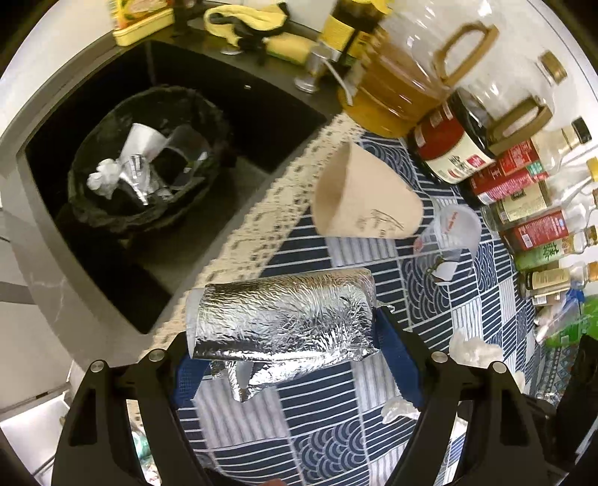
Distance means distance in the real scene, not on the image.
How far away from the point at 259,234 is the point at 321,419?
0.582ft

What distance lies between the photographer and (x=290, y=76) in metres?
0.25

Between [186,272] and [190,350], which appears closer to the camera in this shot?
[190,350]

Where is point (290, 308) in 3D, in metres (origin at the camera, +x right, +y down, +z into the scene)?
(-0.004, 0.024, 0.092)

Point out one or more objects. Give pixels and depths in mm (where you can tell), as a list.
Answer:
- clear plastic cup (452, 232)
- blue patterned tablecloth (467, 299): 244 mm
- black bag (118, 128)
- yellow rag (254, 26)
- crumpled silver foil wrapper (283, 318): 89 mm
- beige paper cup (366, 197): 169 mm

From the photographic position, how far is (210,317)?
80 millimetres

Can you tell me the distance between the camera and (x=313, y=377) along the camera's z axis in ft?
0.58

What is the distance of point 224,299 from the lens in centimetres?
8.6

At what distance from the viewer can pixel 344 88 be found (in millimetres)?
195

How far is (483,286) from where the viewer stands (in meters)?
0.26

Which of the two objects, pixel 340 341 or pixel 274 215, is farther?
pixel 274 215

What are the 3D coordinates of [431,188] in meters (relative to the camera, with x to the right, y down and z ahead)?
(0.174, -0.081, 0.265)

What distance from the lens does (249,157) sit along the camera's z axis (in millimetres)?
392

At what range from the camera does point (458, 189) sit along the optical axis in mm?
285

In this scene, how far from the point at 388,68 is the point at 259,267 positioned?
235mm

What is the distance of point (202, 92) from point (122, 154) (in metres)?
0.17

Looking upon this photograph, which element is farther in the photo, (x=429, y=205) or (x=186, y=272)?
(x=186, y=272)

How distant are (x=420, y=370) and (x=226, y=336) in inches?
2.80
